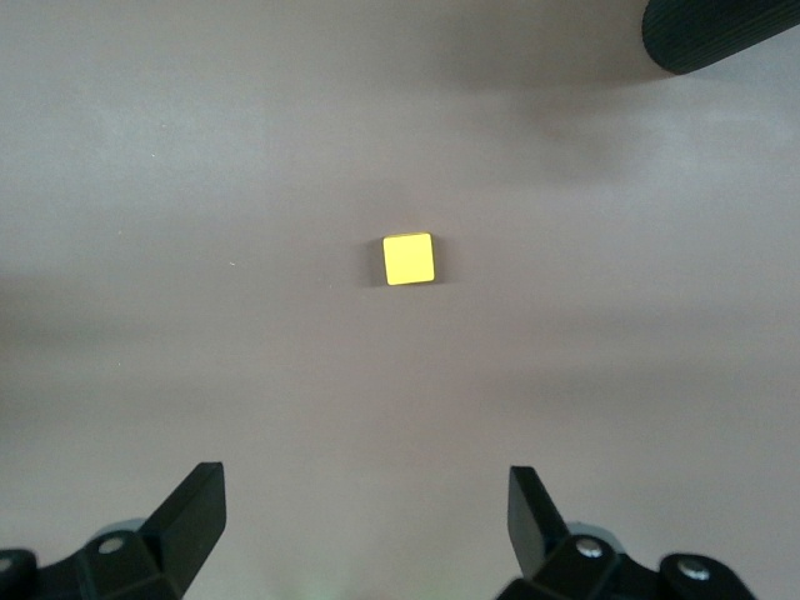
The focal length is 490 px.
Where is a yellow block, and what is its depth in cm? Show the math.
Pixel: (409, 250)
Edge pixels: (406, 234), (411, 282)
Span in the image = sqrt((411 - 406)**2 + (282 - 234)**2) = 48 px
Real span ~ 5.1 cm
Distance = focal length * real span / span in the image = 490 * 5.1 / 48 = 52.1 cm
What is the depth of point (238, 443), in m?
0.601
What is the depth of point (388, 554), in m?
0.635
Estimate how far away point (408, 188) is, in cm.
53.9
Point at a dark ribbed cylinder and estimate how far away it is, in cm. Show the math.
Pixel: (690, 34)
Edge pixels: (643, 36), (769, 36)
Span in the image = 769 - 643 = 126 px
Real span ~ 11.9 cm
Distance = focal length * real span / span in the image = 490 * 11.9 / 126 = 46.3 cm
